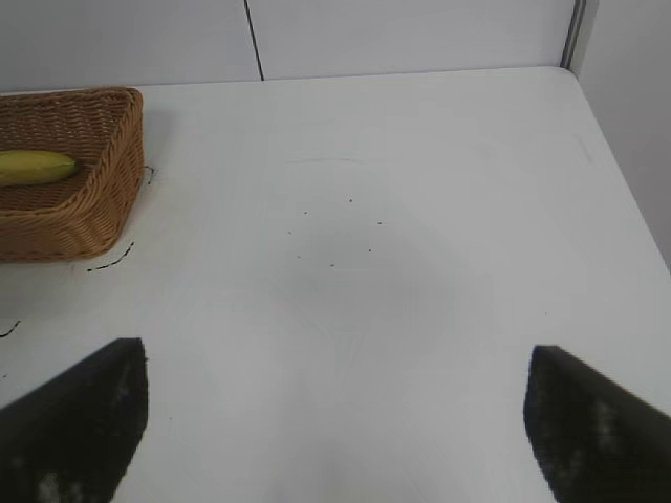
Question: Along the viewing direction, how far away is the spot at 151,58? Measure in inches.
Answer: 27.5 inches

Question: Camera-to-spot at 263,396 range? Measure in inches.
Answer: 15.3 inches

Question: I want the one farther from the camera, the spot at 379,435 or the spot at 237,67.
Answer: the spot at 237,67

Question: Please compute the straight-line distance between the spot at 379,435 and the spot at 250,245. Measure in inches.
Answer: 8.5 inches

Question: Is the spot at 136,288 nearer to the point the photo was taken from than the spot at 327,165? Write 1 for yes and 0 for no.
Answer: 1

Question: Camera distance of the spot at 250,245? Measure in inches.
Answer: 19.7 inches

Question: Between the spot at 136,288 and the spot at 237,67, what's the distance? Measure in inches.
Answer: 14.2 inches

